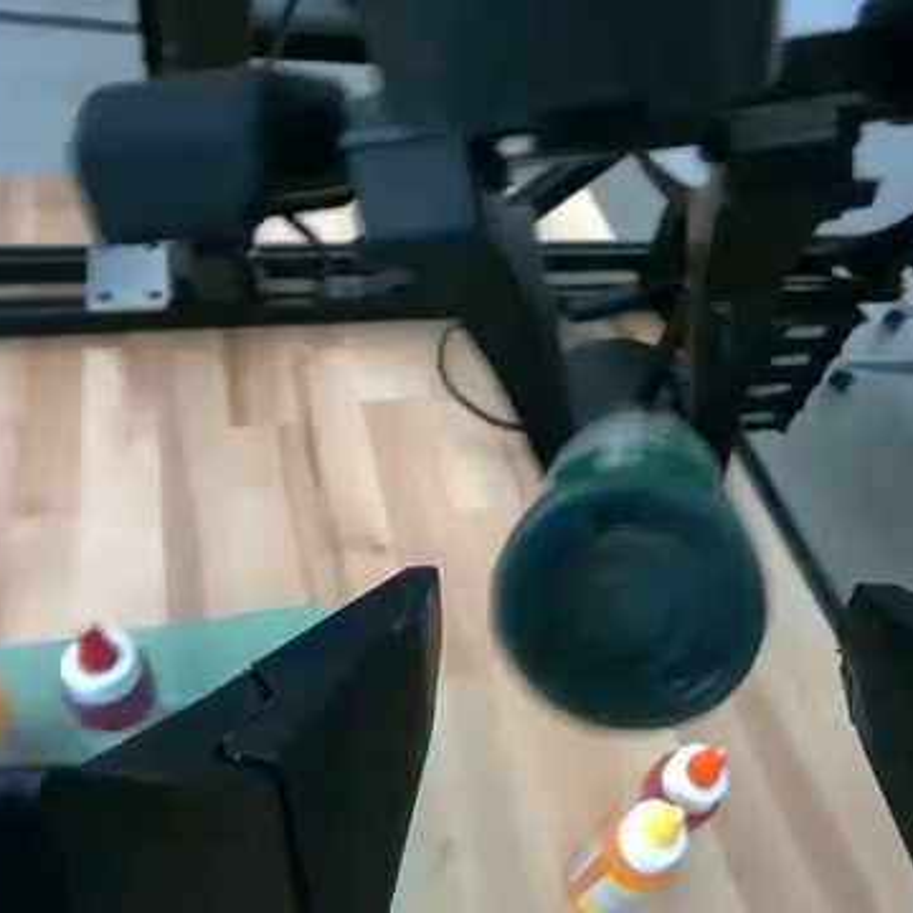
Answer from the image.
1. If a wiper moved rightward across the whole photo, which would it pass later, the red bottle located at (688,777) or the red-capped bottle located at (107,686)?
The red bottle
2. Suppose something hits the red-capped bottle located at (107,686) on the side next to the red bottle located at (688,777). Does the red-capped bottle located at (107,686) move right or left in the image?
Left
